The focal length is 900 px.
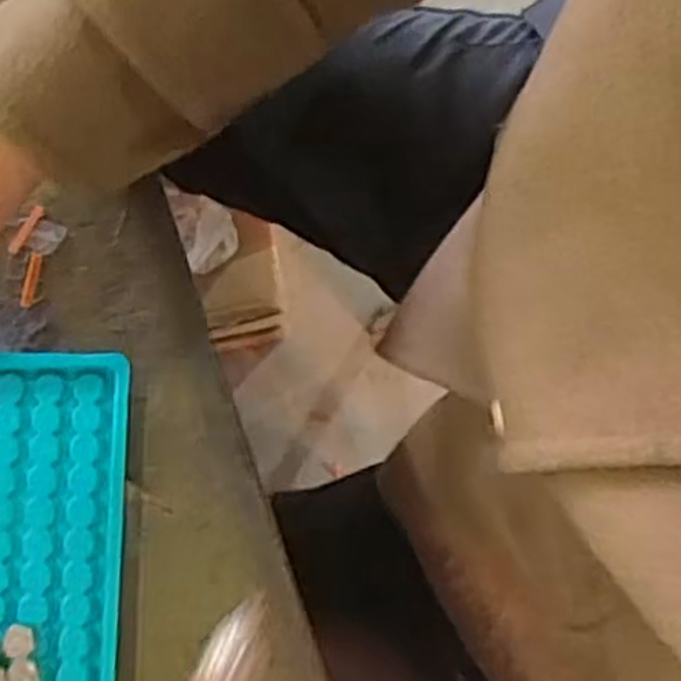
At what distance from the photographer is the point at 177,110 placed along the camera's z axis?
28.3 cm

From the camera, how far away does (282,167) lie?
480 mm

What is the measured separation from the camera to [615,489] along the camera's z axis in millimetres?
239

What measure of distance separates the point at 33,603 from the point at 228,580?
71 millimetres

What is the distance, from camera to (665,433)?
0.231 metres

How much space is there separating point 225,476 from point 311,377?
2.319 ft

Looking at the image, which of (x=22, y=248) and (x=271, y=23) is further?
(x=22, y=248)

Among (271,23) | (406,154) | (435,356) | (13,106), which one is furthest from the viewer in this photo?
(406,154)

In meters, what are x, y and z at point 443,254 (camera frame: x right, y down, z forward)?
(0.050, -0.043, 0.436)

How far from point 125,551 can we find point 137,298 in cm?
9.7

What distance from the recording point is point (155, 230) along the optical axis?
1.210 ft

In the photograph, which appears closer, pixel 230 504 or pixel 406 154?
pixel 230 504

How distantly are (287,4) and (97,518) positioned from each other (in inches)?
8.02

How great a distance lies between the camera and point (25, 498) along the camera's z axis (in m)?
0.351

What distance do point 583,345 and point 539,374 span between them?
1.6 centimetres

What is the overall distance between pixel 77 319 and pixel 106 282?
0.061 feet

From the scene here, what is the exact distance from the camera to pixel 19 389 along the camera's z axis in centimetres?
35.4

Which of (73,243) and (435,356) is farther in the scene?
(435,356)

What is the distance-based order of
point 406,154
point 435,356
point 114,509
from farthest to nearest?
point 406,154
point 435,356
point 114,509

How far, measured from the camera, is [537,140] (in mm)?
252

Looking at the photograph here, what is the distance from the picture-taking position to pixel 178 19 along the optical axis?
0.856 ft

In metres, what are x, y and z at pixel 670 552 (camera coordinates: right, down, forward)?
(0.077, 0.048, 0.224)

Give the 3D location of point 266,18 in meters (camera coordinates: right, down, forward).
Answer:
(-0.024, -0.104, 0.278)
